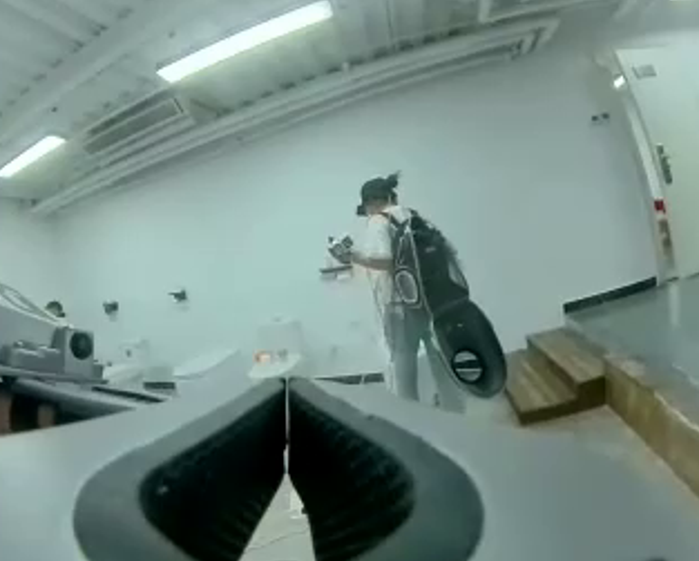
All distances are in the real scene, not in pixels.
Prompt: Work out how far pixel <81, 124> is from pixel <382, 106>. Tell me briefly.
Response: The distance from pixel <81, 124> to pixel <382, 106> is 2.84 m.

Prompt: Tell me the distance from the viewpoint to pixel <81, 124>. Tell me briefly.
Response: The depth of pixel <81, 124> is 2.29 m.

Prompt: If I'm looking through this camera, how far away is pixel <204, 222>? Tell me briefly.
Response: The z-distance from the camera to pixel <204, 222> is 3.23 m.

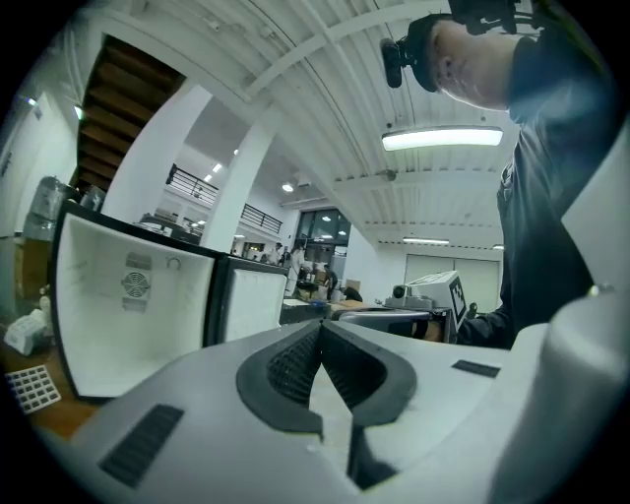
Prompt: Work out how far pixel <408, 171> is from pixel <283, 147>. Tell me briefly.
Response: The distance from pixel <408, 171> to pixel <283, 147> is 1.72 m.

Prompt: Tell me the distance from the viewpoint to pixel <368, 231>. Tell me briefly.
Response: The depth of pixel <368, 231> is 4.10 m.

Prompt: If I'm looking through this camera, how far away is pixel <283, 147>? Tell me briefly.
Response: The z-distance from the camera to pixel <283, 147> is 1.61 m.

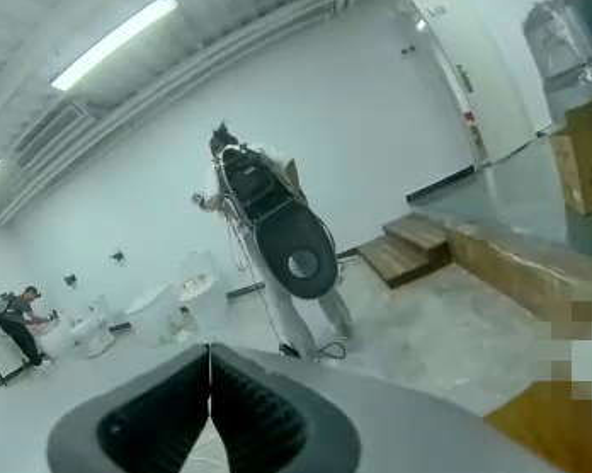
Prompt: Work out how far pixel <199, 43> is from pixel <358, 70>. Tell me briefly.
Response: The distance from pixel <199, 43> to pixel <358, 70> is 1.74 m.

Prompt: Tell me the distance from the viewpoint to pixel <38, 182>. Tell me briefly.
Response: The depth of pixel <38, 182> is 2.32 m.

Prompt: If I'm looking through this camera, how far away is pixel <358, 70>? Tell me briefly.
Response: The z-distance from the camera to pixel <358, 70> is 2.57 m.

